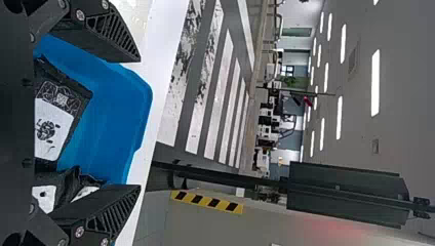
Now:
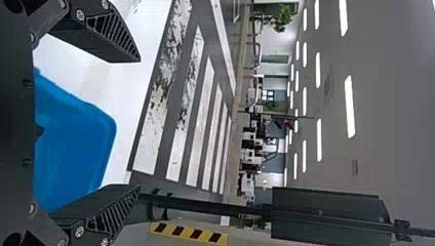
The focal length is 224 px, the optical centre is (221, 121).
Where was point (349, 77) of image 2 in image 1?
[377, 51]
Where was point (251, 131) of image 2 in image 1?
[269, 108]
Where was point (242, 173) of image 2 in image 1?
[258, 149]
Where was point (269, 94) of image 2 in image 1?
[288, 70]
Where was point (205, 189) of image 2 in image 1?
[222, 162]
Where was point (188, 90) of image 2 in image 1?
[207, 64]
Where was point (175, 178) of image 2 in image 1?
[194, 151]
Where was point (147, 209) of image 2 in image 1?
[168, 178]
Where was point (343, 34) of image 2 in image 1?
[375, 2]
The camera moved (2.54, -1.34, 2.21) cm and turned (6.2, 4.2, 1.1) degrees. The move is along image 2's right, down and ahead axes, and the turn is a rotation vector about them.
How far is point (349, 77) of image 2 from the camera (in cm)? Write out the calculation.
Match in image 1: (377, 51)
Lens distortion: small
With the camera's turn undone = (377, 51) rotated by (-6.2, -4.2, -1.1) degrees = (349, 77)
Parallax in x = 349 − 349 = 0 px, too small to triangulate
Estimated depth ≈ 452.3 cm
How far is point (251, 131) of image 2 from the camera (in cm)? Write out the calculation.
Match in image 1: (269, 108)
Lens distortion: small
With the camera's turn undone = (269, 108) rotated by (-6.2, -4.2, -1.1) degrees = (252, 132)
Parallax in x = 252 − 251 = 1 px, too small to triangulate
Estimated depth ≈ 959.3 cm
